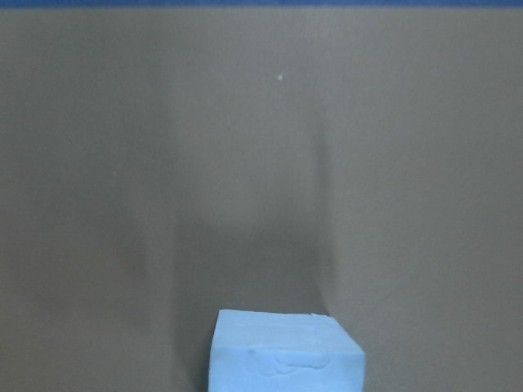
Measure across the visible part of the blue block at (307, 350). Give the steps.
Actual span ≈ 6.1 cm
Edge pixels: (211, 350), (362, 350)
Span in the image = 362 - 211 = 151 px
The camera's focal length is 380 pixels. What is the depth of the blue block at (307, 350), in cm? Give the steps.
Distance = focal length * actual span / span in the image = 380 * 6.1 / 151 = 15.4 cm
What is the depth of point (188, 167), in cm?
20.9
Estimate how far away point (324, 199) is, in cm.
21.2
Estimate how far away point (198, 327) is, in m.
0.21
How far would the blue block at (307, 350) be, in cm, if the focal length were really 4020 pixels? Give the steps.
Distance = focal length * actual span / span in the image = 4020 * 6.1 / 151 = 162.4 cm
